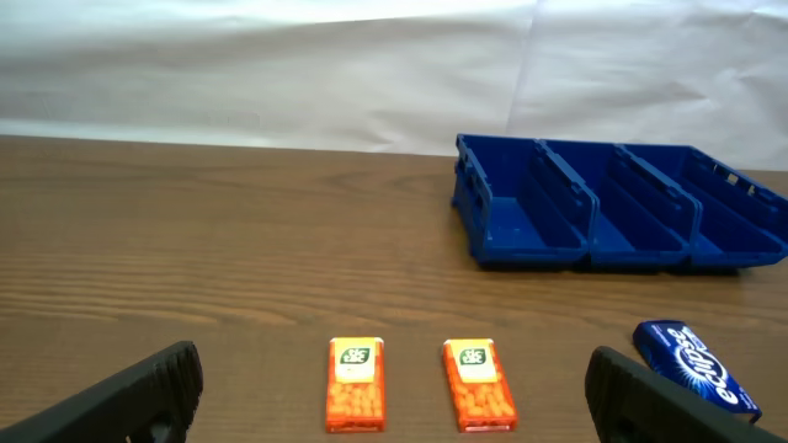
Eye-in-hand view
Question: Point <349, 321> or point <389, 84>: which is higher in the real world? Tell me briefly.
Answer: Of point <349, 321> and point <389, 84>, point <389, 84> is higher.

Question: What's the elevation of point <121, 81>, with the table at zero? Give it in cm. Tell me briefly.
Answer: Point <121, 81> is 8.5 cm above the table.

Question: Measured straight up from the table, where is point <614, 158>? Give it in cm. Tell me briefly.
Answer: Point <614, 158> is 6.9 cm above the table.

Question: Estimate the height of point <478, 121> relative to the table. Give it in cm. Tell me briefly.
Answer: Measured up from the table, point <478, 121> is at 6.0 cm.

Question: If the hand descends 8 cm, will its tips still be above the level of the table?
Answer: Yes

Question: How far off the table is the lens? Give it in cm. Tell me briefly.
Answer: The camera is 24.1 cm above the table.

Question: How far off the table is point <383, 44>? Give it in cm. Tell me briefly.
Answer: Point <383, 44> is 15.3 cm above the table.

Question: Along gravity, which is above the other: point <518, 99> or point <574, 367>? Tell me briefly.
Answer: The one that's higher is point <518, 99>.

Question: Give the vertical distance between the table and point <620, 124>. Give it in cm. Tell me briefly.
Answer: Relative to the table, the height of point <620, 124> is 6.8 cm.

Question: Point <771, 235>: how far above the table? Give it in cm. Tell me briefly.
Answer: Relative to the table, the height of point <771, 235> is 5.0 cm.

